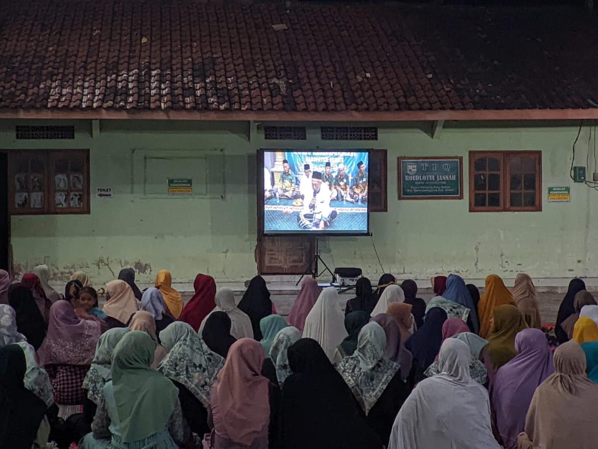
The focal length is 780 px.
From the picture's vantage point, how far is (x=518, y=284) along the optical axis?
7219 mm

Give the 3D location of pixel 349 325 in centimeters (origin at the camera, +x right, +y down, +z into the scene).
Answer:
(34, 69, 533)

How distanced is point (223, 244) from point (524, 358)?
750 centimetres

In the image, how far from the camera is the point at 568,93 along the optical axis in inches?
454

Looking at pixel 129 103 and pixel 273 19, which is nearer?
pixel 129 103

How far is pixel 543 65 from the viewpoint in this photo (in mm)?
12290

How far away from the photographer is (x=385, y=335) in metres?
4.35

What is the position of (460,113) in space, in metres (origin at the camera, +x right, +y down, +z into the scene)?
(2.26, -1.55, 10.94)

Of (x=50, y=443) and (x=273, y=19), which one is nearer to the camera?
(x=50, y=443)

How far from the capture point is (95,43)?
11786 mm

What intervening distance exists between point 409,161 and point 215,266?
10.7 feet

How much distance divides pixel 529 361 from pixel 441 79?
308 inches

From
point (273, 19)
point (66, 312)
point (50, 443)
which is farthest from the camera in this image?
point (273, 19)

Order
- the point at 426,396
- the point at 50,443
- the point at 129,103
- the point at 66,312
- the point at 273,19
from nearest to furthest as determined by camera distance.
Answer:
1. the point at 426,396
2. the point at 50,443
3. the point at 66,312
4. the point at 129,103
5. the point at 273,19

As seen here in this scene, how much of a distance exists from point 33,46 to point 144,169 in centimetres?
251

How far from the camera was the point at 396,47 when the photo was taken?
1238 cm

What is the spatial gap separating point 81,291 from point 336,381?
11.1 feet

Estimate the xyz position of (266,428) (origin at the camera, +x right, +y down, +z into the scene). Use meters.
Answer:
(-0.16, 1.02, 3.90)

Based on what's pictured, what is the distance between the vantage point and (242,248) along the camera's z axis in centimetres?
1149

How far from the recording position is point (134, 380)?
12.0ft

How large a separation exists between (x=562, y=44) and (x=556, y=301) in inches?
186

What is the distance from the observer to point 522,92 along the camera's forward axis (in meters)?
11.4

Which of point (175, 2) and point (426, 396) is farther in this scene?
point (175, 2)
